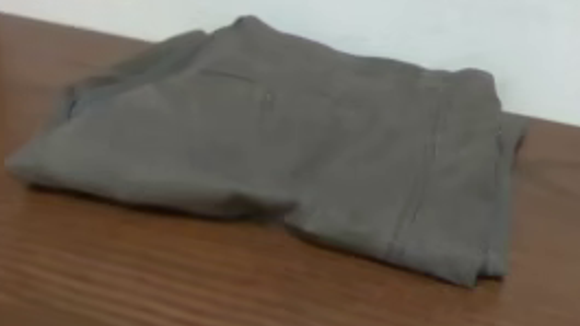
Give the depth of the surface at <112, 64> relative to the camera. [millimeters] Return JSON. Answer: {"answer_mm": 646}
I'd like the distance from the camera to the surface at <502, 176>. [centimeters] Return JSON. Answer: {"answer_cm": 44.7}
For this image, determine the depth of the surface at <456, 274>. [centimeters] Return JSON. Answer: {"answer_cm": 38.1}
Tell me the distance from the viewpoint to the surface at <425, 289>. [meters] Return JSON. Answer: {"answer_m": 0.383}
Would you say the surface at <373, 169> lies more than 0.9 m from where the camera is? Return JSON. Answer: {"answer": false}
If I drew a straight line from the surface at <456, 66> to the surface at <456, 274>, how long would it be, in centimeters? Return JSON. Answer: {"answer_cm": 25.5}
